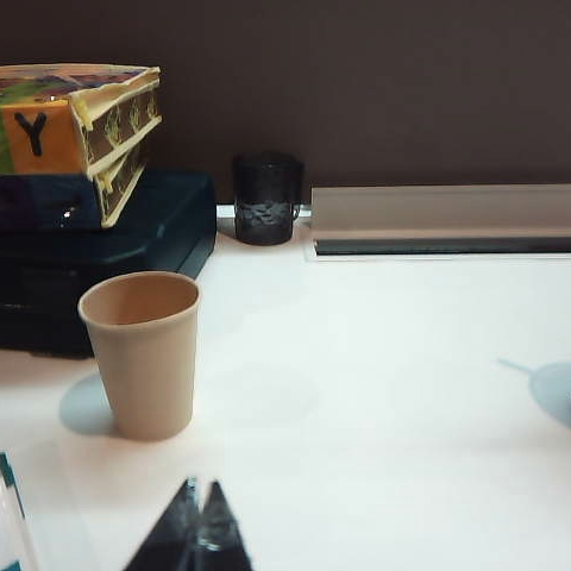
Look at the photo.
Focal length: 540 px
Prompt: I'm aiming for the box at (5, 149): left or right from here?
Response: left

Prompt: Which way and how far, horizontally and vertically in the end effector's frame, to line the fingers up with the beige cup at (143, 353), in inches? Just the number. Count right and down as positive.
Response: (-2.3, 4.3)

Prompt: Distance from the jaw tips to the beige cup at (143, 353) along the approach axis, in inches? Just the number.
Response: 7.7

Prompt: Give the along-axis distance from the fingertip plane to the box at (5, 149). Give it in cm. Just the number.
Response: 33.7

